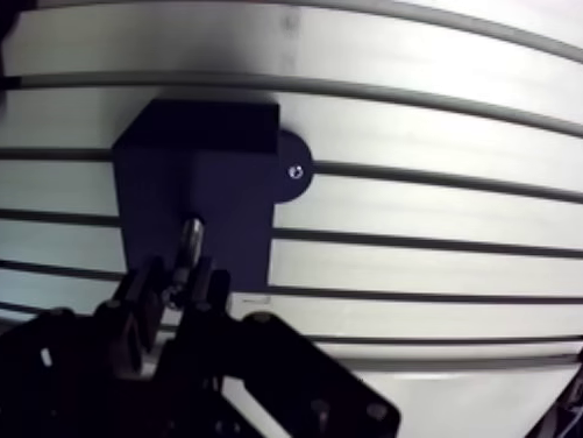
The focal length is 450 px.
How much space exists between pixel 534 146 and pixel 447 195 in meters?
0.070

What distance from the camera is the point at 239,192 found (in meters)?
0.198

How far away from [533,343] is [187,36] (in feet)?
1.275

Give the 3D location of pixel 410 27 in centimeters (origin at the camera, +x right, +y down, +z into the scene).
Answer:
(6.6, -10.5, 22.3)

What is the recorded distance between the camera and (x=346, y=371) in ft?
0.347

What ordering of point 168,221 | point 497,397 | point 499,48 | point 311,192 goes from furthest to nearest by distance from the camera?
point 497,397 > point 311,192 > point 499,48 > point 168,221

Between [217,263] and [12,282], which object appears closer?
[217,263]

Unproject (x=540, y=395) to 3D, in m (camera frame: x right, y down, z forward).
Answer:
(0.270, 0.184, 0.395)

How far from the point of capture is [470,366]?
37.2 centimetres

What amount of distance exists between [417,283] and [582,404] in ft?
0.968

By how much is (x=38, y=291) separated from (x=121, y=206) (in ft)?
0.621

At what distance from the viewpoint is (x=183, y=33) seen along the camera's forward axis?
223 mm

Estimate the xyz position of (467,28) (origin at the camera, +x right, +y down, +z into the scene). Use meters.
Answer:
(0.103, -0.110, 0.228)

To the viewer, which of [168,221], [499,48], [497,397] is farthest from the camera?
[497,397]

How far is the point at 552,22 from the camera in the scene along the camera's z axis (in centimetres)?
21.7

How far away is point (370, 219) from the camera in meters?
0.290

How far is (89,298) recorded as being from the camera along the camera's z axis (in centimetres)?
32.5

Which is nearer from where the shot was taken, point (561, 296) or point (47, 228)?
point (47, 228)

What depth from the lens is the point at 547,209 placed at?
28.8cm

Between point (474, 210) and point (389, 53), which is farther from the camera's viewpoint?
point (474, 210)

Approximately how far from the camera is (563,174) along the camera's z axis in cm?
27.2

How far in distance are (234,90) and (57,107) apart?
11.2cm

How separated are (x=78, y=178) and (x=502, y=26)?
0.931 feet
